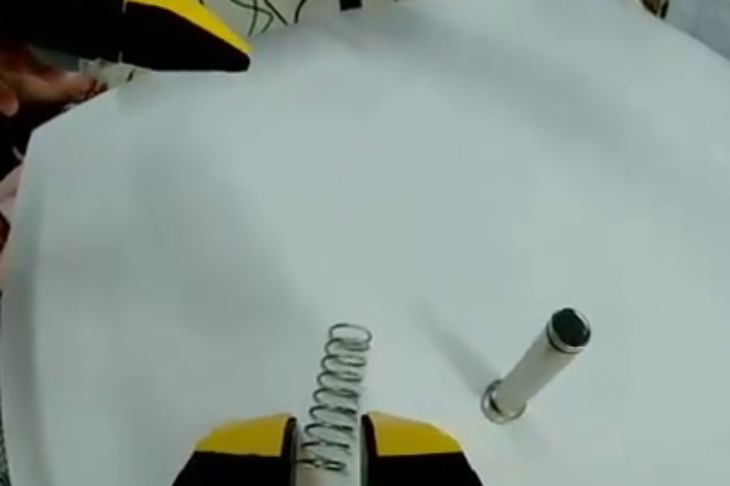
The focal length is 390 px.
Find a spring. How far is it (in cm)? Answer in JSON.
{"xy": [329, 433], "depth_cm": 12.1}
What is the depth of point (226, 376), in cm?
14.0
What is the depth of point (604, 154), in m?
0.20
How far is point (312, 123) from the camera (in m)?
0.25
